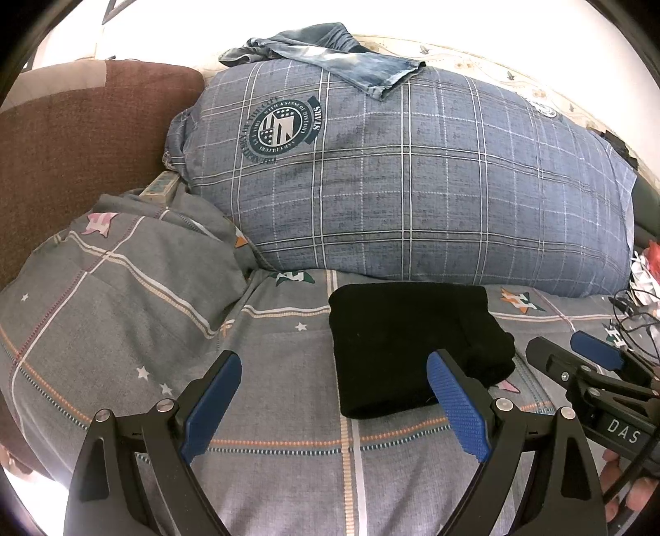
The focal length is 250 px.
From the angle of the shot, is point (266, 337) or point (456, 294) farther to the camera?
point (266, 337)

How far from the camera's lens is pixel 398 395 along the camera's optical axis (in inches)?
7.60

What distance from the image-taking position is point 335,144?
0.410 m

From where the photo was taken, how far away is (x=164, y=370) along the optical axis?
22.6cm

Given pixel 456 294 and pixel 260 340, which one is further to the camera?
pixel 260 340

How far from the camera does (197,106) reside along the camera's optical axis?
427mm

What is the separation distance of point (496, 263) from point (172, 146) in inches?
29.96

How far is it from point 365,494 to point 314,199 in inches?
16.88

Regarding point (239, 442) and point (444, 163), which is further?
point (444, 163)

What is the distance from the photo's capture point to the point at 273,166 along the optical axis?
42.5cm

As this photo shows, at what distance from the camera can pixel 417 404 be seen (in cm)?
21.9

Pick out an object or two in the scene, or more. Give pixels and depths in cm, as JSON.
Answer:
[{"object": "bedsheet", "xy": [289, 454], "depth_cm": 19.1}, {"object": "folded pants", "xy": [413, 346], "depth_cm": 23.3}]

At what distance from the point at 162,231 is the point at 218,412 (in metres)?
0.356

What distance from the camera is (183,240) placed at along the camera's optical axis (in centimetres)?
34.6

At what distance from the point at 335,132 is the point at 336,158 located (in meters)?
0.053

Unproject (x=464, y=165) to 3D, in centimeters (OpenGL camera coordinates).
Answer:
(24.3, 21.7, -39.6)

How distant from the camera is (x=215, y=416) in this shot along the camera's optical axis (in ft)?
0.261

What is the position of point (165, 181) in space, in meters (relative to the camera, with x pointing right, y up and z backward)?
(-0.356, 0.214, -0.425)
